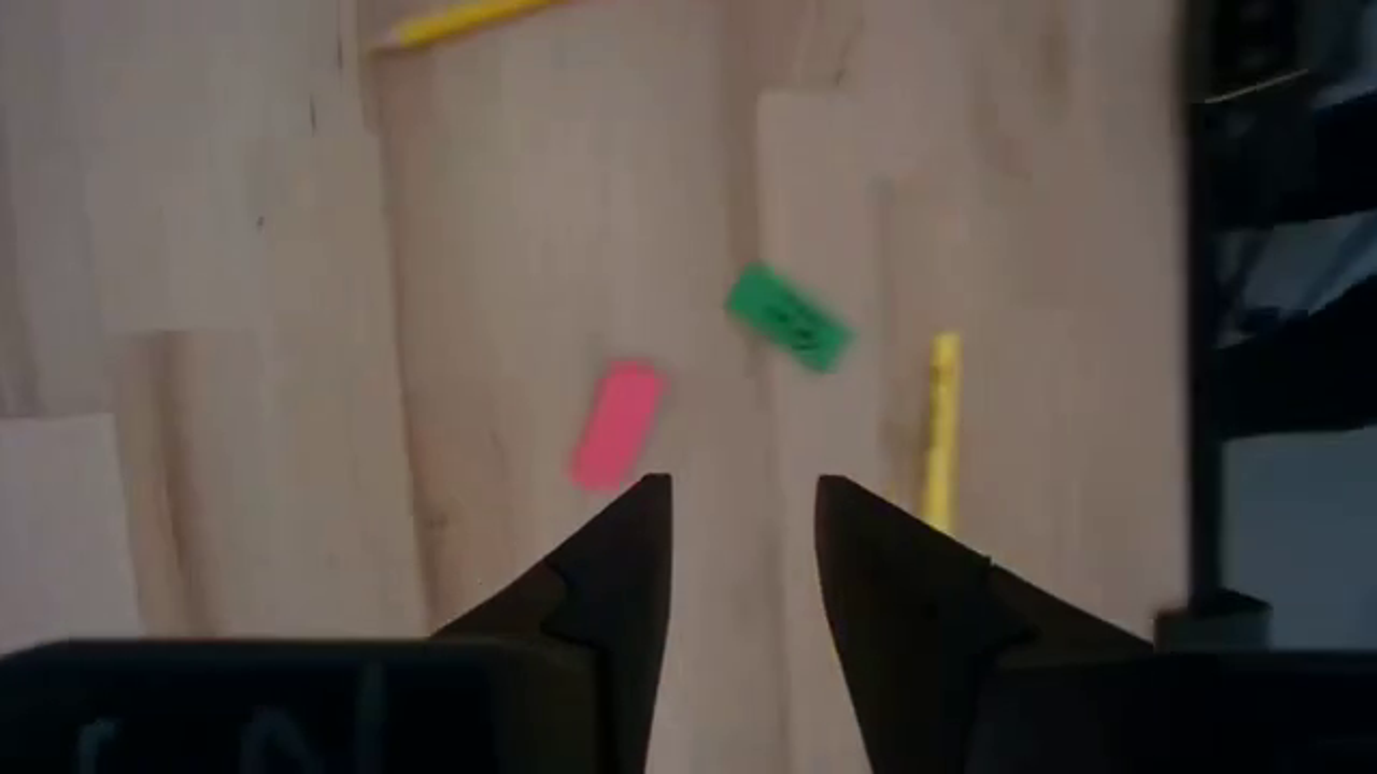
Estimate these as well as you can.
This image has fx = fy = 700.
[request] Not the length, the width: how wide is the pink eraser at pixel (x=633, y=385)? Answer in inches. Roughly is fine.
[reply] 1 in.
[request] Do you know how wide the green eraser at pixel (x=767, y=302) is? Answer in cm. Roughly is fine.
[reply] 2 cm.
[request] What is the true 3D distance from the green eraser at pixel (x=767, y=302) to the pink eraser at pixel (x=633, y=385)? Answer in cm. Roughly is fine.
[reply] 6 cm.
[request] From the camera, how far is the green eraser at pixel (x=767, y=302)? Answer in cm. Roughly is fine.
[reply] 27 cm.
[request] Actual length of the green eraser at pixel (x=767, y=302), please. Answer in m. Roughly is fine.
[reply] 0.05 m.
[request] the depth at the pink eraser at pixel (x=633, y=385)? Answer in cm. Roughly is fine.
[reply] 26 cm.
